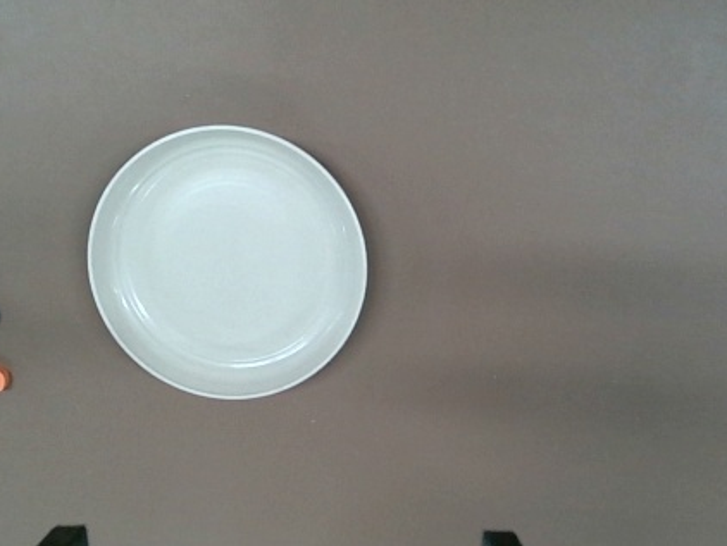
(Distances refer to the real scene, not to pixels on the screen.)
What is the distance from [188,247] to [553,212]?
265 mm

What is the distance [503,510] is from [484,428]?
7.7cm

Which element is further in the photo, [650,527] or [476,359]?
[650,527]

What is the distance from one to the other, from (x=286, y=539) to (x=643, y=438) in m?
0.300

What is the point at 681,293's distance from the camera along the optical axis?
1.645 feet

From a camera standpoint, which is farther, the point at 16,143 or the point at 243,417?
the point at 243,417

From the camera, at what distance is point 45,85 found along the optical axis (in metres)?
0.461

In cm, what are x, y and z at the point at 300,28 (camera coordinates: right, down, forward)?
(-4.3, -16.5, 45.6)

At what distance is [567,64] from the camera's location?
1.523ft

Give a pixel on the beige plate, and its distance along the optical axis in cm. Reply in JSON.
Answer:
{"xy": [228, 260], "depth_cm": 48.5}

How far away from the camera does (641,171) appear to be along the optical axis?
481 mm

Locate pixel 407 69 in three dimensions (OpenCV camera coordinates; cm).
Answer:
(3.0, -13.8, 46.3)

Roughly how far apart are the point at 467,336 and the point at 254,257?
171 millimetres

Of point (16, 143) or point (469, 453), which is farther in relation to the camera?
point (469, 453)

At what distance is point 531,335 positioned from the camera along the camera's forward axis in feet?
1.664

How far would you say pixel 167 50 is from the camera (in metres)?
0.457

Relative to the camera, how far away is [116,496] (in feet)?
1.761

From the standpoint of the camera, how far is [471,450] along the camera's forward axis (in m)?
0.529
